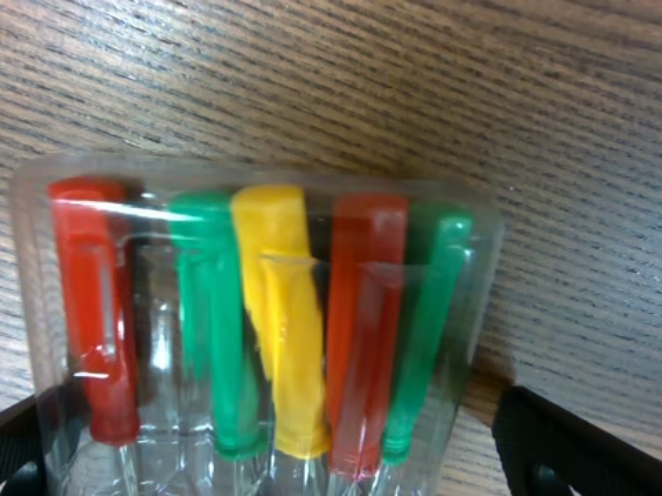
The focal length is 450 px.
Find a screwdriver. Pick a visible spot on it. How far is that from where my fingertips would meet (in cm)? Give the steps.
Where the fingertips would meet: pixel (285, 407), depth ≈ 9.5 cm
Screwdriver: pixel (91, 229), depth ≈ 6.8 cm
Ahead = object depth - fingertip depth = 6.8 - 9.5 = -2.7 cm
Right of the fingertips ≈ -2.9 cm
Down from the fingertips ≈ -3.7 cm
Straight-line distance = √(ahead² + right² + down²) = √((-2.7)² + (-2.9)² + (-3.7)²) = 5.4 cm
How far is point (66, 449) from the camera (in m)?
0.085
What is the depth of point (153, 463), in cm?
8.9
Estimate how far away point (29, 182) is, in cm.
8.3
